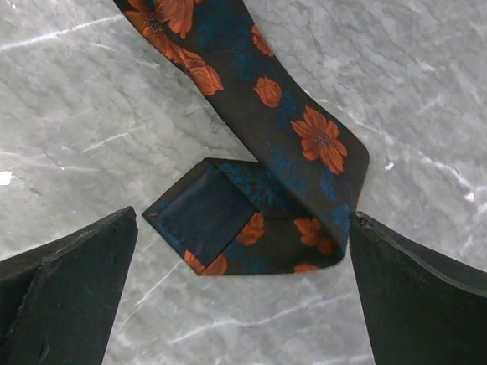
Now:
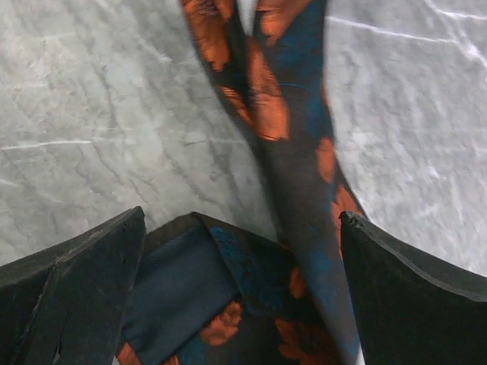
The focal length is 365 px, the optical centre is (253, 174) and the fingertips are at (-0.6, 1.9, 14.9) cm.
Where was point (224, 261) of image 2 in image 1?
[234, 185]
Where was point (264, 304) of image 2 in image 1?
[274, 207]
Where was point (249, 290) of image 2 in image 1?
[259, 199]
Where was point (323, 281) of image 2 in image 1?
[288, 175]
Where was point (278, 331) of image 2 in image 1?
[298, 227]
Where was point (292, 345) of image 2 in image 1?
[311, 235]
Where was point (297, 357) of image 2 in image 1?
[314, 243]
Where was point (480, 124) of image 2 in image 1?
[474, 3]
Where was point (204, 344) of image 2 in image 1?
[240, 244]
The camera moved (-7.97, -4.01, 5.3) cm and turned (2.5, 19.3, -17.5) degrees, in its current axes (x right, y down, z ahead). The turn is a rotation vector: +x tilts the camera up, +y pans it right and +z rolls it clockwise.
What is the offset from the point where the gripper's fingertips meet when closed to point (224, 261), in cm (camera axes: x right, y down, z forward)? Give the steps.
Match in image 1: (234, 185)
Lens distortion: small
Without the rotation = (234, 185) rotated by (-2.5, -19.3, 17.5) degrees = (100, 176)
Disparity in x = 100 - 224 = -124 px
Pixels from centre = 100 - 253 = -153 px
Depth = (focal length × move right - pixels from centre × move ahead) / disparity = (365 × (-7.97) - (-153) × 5.3) / (-124) = (-2909.05 - (-810.9)) / (-124) = -2098.15 / (-124) = 16.9 cm
Right of the camera = (x - centre x) × depth / focal length = (224 - 253) × 16.9 / 365 = -1.3 cm
Down from the camera = (y - centre y) × depth / focal length = (261 - 174) × 16.9 / 365 = 4.0 cm
From the fingertips = (right, down, depth) - fingertips = (-1.3, 4.0, 16.9) - (-0.6, 1.9, 14.9) = (-0.7, 2.1, 2.0) cm
If I closed now, would that point be between the fingertips? no
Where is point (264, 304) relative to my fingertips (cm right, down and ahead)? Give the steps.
Match in image 1: (274, 207)
Lens distortion: small
Without the rotation = (274, 207) rotated by (-2.5, -19.3, 17.5) degrees = (136, 210)
Disparity in x = 136 - 264 = -128 px
Pixels from centre = 136 - 253 = -117 px
Depth = (focal length × move right - pixels from centre × move ahead) / disparity = (365 × (-7.97) - (-117) × 5.3) / (-128) = (-2909.05 - (-620.1)) / (-128) = -2288.95 / (-128) = 17.9 cm
Right of the camera = (x - centre x) × depth / focal length = (264 - 253) × 17.9 / 365 = 0.5 cm
Down from the camera = (y - centre y) × depth / focal length = (304 - 174) × 17.9 / 365 = 6.4 cm
From the fingertips = (right, down, depth) - fingertips = (0.5, 6.4, 17.9) - (-0.6, 1.9, 14.9) = (1.1, 4.5, 3.0) cm
If I closed now, would that point be between the fingertips? no
